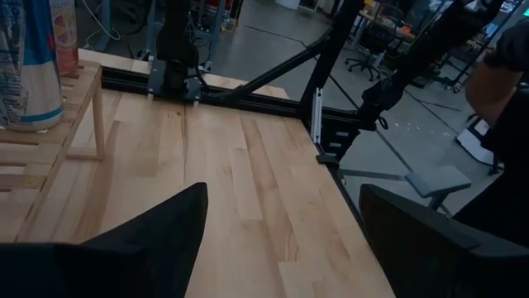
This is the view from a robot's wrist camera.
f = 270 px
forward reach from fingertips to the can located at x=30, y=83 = 0.12 m
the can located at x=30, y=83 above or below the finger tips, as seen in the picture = above
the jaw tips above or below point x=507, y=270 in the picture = above
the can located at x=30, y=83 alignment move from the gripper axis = left by 0.20 m and up by 0.03 m
